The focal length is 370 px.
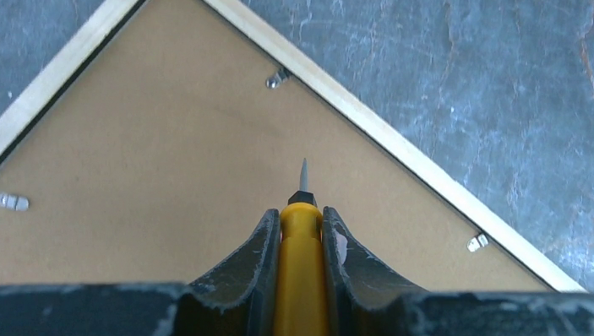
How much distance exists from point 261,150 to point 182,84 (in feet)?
0.229

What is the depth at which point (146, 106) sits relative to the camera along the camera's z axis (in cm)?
24.8

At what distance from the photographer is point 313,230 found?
0.391 ft

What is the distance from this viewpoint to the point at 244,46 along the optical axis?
256 millimetres

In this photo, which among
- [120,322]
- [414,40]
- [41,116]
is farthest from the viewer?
[414,40]

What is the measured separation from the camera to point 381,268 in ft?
0.284

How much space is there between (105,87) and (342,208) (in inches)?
7.09

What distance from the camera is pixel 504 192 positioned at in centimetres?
27.9

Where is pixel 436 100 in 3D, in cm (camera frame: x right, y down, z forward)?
(10.7, -5.1, 27.7)

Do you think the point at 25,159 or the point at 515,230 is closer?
the point at 25,159

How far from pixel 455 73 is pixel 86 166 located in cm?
27.4

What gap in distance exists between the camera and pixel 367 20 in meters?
0.275

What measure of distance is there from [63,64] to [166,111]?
68mm

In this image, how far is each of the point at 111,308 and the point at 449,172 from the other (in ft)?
0.908

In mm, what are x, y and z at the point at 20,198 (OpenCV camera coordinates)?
(-178, 20, 238)

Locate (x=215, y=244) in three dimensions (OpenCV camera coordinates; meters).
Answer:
(-0.055, 0.052, 0.249)

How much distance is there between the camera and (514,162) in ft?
0.923

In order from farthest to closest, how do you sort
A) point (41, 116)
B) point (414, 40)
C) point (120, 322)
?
point (414, 40), point (41, 116), point (120, 322)

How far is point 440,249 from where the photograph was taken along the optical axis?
0.866 feet

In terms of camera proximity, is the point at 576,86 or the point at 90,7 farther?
the point at 576,86

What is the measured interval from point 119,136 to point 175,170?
4.3cm

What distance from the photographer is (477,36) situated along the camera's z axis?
0.282 meters

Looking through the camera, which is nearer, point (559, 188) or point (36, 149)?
point (36, 149)
